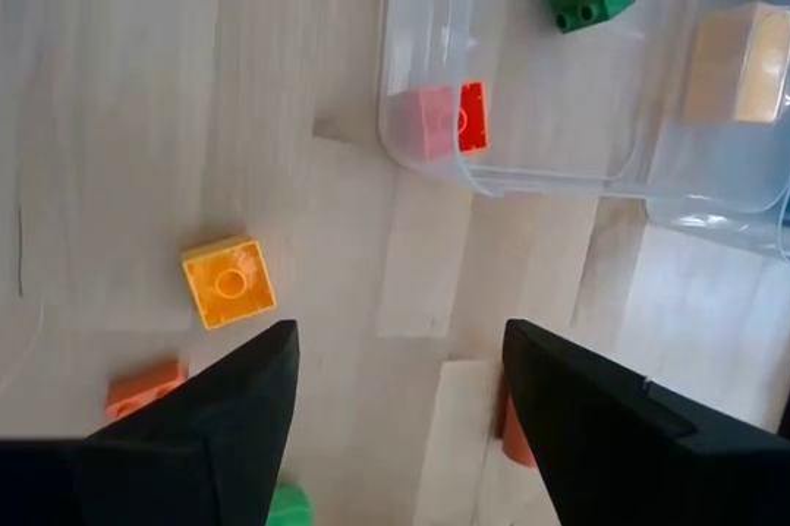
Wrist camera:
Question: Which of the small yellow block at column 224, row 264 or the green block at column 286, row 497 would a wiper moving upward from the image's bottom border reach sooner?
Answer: The green block.

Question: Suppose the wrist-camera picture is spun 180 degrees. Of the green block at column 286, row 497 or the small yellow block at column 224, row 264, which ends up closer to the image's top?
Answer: The green block.

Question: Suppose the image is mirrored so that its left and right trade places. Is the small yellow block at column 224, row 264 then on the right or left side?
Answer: Right.

